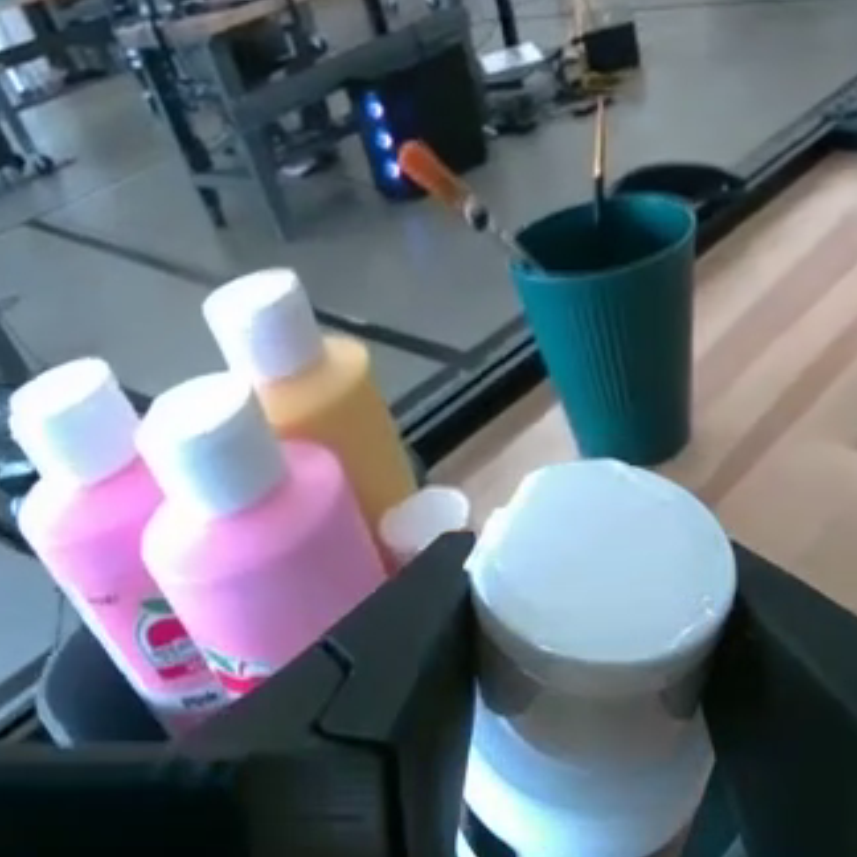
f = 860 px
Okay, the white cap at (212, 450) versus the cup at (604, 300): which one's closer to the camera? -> That's the white cap.
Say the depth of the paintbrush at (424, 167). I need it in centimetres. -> Roughly 32.8 centimetres from the viewpoint.
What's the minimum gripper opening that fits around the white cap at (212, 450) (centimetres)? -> It measures about 2.6 centimetres.
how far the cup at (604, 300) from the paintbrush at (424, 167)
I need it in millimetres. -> Just about 86 millimetres.
